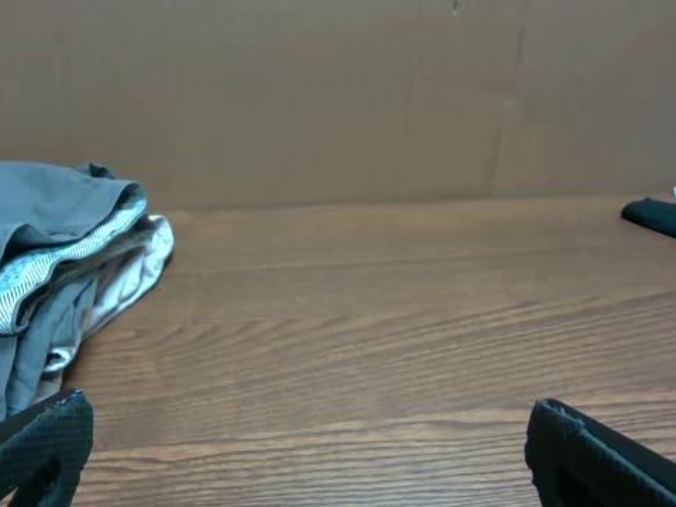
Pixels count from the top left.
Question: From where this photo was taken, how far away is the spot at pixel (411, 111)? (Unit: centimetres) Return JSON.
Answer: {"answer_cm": 60.6}

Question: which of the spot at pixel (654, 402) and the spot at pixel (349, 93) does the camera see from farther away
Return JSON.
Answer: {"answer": "spot at pixel (349, 93)"}

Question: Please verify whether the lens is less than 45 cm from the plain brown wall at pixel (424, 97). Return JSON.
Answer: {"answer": false}

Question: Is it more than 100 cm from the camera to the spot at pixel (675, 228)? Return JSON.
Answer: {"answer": false}

